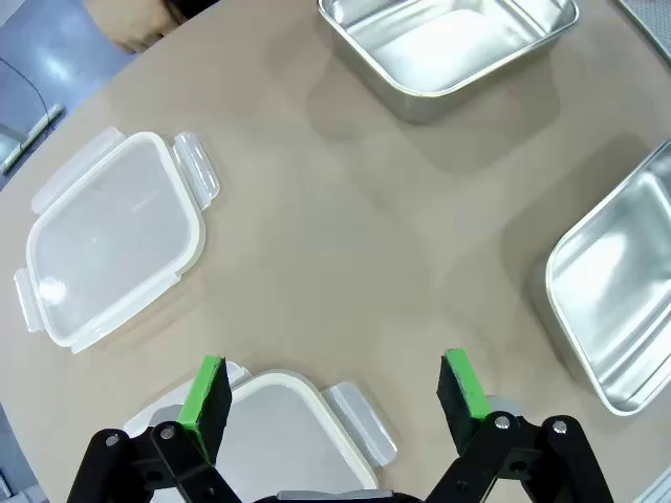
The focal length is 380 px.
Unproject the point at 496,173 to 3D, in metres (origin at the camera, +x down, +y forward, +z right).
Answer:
(-0.060, 0.252, 0.116)

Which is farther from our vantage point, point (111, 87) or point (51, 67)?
point (51, 67)

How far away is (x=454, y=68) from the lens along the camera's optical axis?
0.870 ft

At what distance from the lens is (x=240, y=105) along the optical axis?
0.279 meters

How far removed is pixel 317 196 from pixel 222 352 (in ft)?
0.424

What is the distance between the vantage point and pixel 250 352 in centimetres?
25.5

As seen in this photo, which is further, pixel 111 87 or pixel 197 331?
pixel 111 87

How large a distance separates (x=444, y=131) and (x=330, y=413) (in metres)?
0.214

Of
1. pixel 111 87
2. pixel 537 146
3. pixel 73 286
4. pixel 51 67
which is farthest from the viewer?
pixel 51 67

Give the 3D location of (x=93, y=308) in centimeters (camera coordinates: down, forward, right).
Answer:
(4.2, 26.8, -19.9)

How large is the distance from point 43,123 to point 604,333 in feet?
6.733

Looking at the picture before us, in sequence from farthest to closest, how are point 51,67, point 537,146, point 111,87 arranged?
1. point 51,67
2. point 111,87
3. point 537,146

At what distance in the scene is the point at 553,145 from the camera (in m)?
0.249

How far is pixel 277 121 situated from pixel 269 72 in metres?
0.047

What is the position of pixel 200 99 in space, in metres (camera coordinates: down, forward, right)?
(-0.132, 0.284, -0.112)

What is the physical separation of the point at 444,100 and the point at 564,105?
0.407 feet

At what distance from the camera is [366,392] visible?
0.244 metres

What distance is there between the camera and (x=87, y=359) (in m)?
0.269

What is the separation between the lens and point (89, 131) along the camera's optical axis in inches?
11.68

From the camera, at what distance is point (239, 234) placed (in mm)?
266

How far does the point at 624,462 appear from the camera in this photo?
21.1cm

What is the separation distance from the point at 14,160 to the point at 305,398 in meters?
2.001

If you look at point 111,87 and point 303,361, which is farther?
point 111,87
